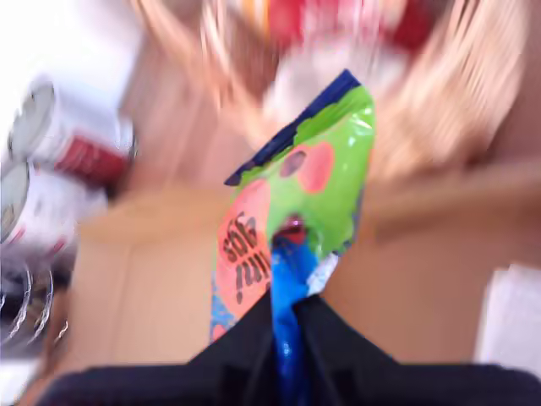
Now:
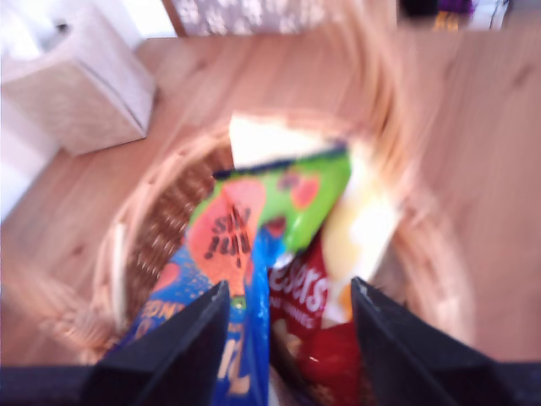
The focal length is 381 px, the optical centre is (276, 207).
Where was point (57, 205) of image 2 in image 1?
[158, 76]
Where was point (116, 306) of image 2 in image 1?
[224, 61]
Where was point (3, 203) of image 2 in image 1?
[118, 87]
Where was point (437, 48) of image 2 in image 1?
out of view
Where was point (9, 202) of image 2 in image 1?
[122, 86]
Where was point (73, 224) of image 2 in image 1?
[175, 85]
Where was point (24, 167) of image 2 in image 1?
[124, 53]
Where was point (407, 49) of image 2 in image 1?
out of view
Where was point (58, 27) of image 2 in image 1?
out of view
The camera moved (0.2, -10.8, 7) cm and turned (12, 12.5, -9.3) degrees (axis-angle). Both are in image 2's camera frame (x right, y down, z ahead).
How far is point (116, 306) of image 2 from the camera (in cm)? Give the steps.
In image 1: (224, 61)
Lens distortion: small
With the camera's turn undone = (224, 61) rotated by (-12, -12.5, 9.3) degrees = (159, 129)
Shift in y = 129 - 306 = -177 px
Pixels from centre = 129 - 207 = -78 px
Depth = (focal length · move down - pixels from centre · move ahead) / shift = (381 · (-10.8) - (-78) · 7) / (-177) = (-4114.8 - (-546)) / (-177) = -3568.8 / (-177) = 20.2 cm
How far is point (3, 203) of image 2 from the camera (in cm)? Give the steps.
In image 1: (118, 87)
Lens distortion: small
With the camera's turn undone = (118, 87) rotated by (-12, -12.5, 9.3) degrees = (39, 130)
Shift in y = 130 - 203 = -73 px
Pixels from centre = 130 - 207 = -77 px
Depth = (focal length · move down - pixels from centre · move ahead) / shift = (381 · (-10.8) - (-77) · 7) / (-73) = (-4114.8 - (-539)) / (-73) = -3575.8 / (-73) = 49.0 cm
